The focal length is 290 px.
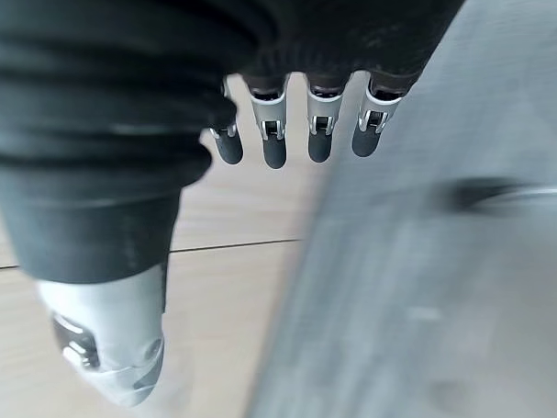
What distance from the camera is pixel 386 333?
0.618 metres

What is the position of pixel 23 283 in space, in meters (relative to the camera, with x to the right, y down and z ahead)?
(-0.247, 0.072, 0.267)

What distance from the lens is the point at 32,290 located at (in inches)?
10.82

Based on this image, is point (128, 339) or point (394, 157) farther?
point (394, 157)

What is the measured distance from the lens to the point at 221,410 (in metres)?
0.665

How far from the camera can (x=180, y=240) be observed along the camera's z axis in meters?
0.426

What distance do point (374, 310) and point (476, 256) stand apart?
22.1 centimetres

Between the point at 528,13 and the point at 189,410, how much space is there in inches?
37.56

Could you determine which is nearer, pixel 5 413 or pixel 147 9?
pixel 147 9

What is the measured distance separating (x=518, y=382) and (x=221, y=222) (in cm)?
59.2

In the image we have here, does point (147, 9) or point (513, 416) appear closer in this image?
point (147, 9)

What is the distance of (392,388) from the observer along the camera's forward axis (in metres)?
0.609

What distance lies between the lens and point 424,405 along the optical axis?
57.8 cm

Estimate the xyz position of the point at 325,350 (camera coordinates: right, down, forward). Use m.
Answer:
(0.112, 0.341, 0.687)

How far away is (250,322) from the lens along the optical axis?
68.3 cm

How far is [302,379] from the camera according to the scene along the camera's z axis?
2.346 feet

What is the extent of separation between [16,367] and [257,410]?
59.5cm

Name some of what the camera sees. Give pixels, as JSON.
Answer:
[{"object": "carpet", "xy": [428, 312]}]
